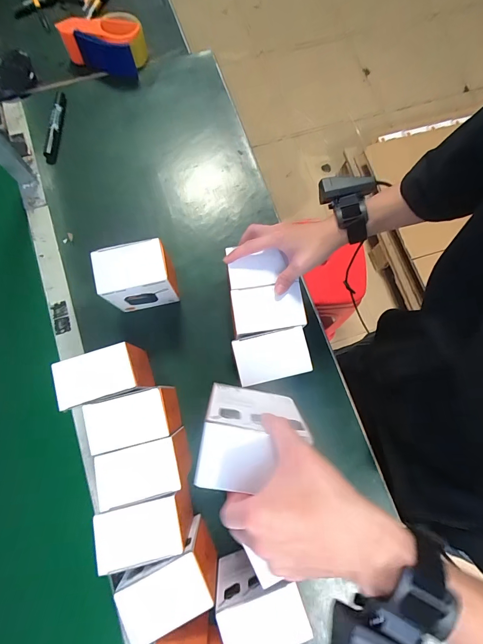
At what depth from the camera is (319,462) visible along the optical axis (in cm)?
24.6

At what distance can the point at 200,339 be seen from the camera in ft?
1.930

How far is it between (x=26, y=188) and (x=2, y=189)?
0.416ft

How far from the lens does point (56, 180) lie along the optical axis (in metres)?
0.573

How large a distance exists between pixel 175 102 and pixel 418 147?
110.1cm

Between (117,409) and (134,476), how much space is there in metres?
0.084

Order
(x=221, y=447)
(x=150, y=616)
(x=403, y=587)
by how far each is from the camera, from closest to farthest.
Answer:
(x=403, y=587), (x=221, y=447), (x=150, y=616)

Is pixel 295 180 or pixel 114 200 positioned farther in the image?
pixel 295 180

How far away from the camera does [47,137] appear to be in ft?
1.896

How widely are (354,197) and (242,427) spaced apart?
0.321 m

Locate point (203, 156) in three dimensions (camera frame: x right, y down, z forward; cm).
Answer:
(-7.3, -31.7, 59.4)

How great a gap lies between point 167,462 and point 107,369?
14.0 centimetres

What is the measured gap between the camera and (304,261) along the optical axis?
40.3cm

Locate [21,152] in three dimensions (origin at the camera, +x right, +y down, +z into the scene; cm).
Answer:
(-41.2, -31.9, 58.4)

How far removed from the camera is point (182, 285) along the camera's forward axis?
56.8cm

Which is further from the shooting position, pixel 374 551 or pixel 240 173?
pixel 240 173

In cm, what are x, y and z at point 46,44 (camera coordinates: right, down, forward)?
(-39.2, -55.6, 62.3)

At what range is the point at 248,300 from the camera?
434 mm

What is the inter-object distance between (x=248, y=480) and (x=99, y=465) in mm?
207

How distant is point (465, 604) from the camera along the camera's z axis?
0.620 ft

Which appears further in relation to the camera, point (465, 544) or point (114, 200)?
point (114, 200)

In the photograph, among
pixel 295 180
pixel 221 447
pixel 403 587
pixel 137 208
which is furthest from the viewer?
pixel 295 180

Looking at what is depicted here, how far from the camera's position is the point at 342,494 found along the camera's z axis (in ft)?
0.750
